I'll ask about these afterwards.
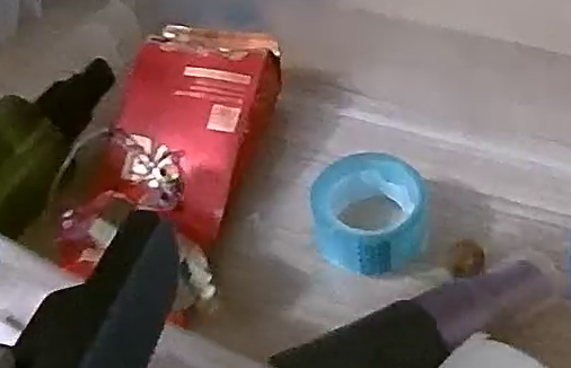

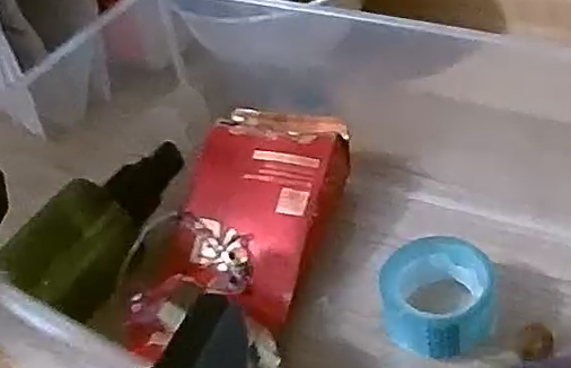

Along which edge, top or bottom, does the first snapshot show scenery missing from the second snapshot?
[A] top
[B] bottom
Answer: B
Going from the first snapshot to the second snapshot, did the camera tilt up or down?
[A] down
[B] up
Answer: B
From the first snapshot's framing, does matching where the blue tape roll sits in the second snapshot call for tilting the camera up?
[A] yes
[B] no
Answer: A
